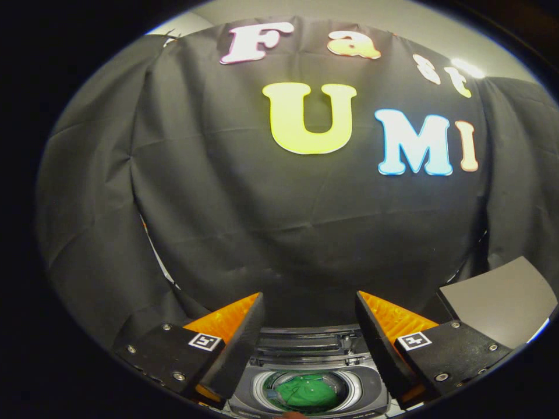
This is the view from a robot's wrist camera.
(1) the depth at pixel (x=281, y=322)?
1: 1615 millimetres
2: 780 millimetres
Solution: 2: 780 millimetres
(2) Are the camera and pixel (x=354, y=262) separated by more than 290 millimetres?
1: No
2: Yes
Solution: 2: Yes
(3) How far does pixel (x=195, y=182) lie from the point of view of this shot?
1: 149 millimetres
2: 564 millimetres
3: 290 millimetres
4: 1096 millimetres
Solution: 2: 564 millimetres
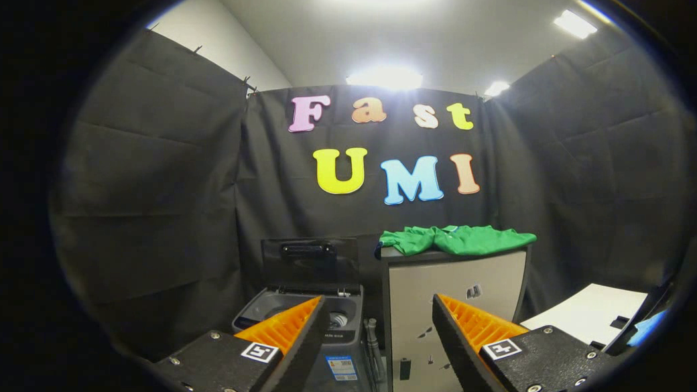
(4) the depth at pixel (x=521, y=82)?
1: 1355 millimetres
2: 889 millimetres
Solution: 2: 889 millimetres
(5) Are the camera and the pale cabinet near (x=415, y=310) separated by more than 700 millimetres?
1: No
2: Yes
Solution: 1: No
(6) How far does pixel (x=255, y=110) lie from the point of view of this shot?
1: 810 millimetres
2: 1248 millimetres
Solution: 2: 1248 millimetres
